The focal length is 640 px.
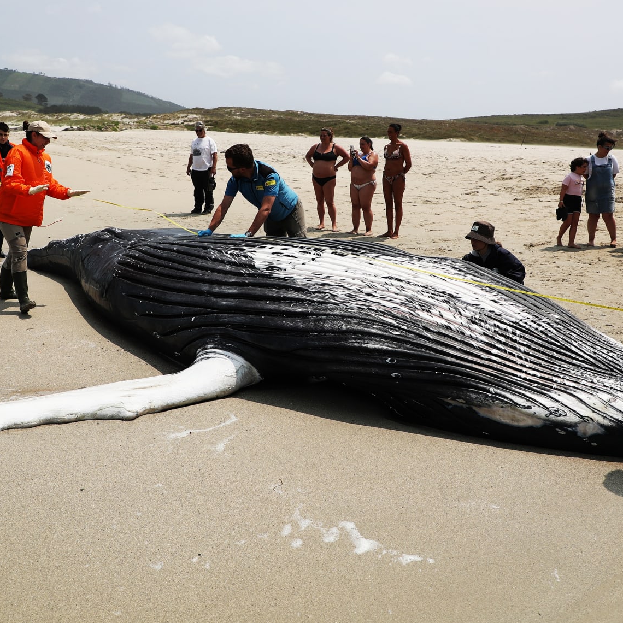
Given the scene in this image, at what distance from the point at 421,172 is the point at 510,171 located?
2482 mm

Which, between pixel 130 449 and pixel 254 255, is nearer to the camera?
pixel 130 449

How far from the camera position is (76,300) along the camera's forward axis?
265 inches

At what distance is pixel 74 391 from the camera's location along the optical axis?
411 centimetres

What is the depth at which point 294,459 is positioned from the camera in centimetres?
365

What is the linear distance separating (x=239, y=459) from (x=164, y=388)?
86 cm

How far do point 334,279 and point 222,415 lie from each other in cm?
137

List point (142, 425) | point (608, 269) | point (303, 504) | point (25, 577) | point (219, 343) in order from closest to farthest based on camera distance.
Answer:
point (25, 577) < point (303, 504) < point (142, 425) < point (219, 343) < point (608, 269)

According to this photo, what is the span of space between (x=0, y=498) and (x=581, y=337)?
12.2ft

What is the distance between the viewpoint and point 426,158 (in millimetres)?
22107

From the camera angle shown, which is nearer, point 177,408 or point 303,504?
point 303,504

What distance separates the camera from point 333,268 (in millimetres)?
4956

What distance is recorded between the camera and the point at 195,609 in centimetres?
253

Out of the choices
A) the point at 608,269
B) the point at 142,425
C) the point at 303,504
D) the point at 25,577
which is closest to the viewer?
the point at 25,577

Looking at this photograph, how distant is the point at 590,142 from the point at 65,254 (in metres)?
39.6

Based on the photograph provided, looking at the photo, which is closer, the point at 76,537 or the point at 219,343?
the point at 76,537

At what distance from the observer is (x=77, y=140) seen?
28.0 meters

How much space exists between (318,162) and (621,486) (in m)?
8.74

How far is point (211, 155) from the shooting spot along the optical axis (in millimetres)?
12870

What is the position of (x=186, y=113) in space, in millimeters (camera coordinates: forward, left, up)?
(60926, 11899, 18874)

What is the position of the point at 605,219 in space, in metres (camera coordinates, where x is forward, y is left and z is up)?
(10.35, -4.73, 1.48)

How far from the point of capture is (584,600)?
266cm

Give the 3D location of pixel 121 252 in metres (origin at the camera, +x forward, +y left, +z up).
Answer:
(5.97, 1.78, 0.55)
